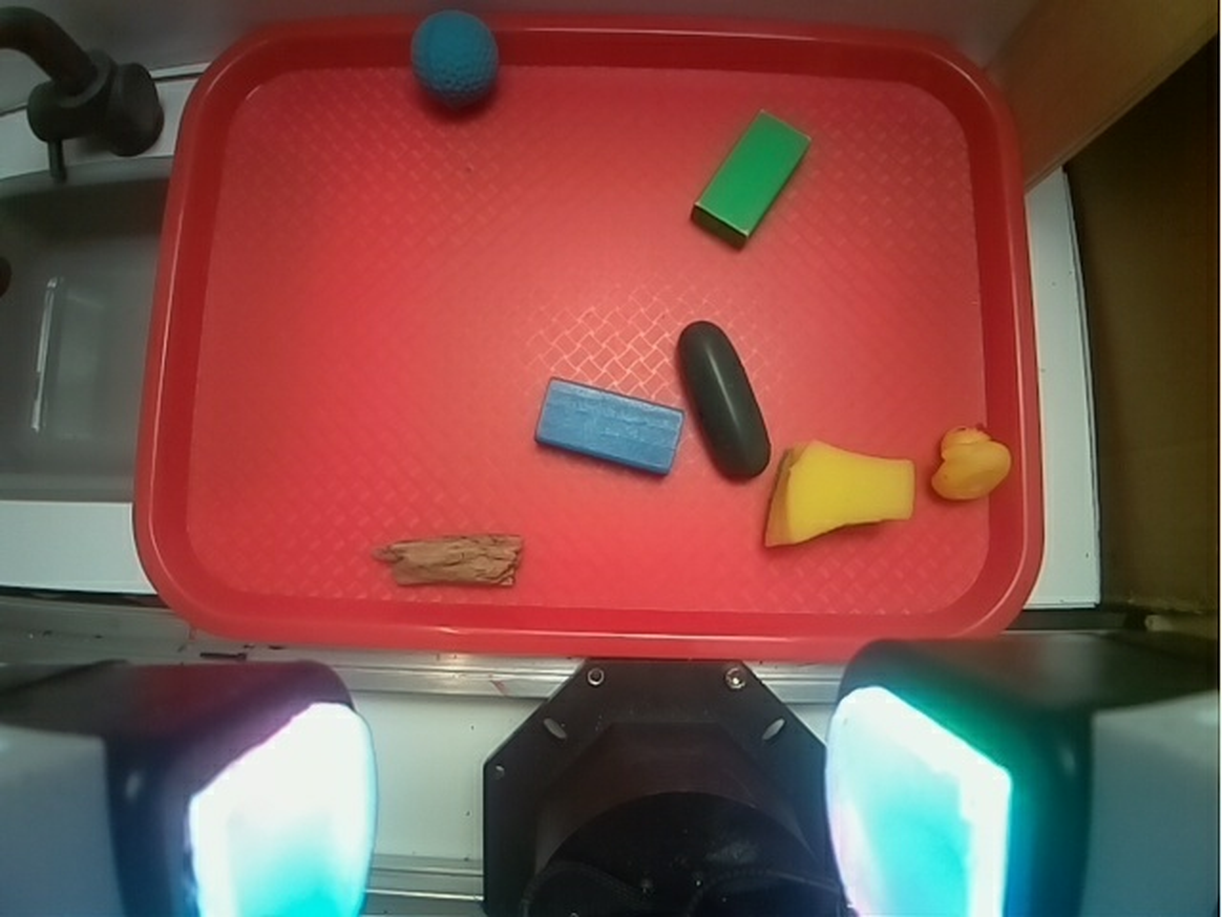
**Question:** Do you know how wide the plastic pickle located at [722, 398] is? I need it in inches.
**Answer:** 1in

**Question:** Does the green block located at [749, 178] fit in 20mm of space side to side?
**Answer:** nope

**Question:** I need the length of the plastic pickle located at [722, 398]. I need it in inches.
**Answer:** 3in

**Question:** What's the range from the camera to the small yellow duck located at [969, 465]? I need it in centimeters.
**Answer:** 27cm

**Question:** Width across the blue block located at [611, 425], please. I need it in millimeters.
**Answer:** 30mm

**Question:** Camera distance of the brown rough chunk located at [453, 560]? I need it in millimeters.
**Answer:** 282mm

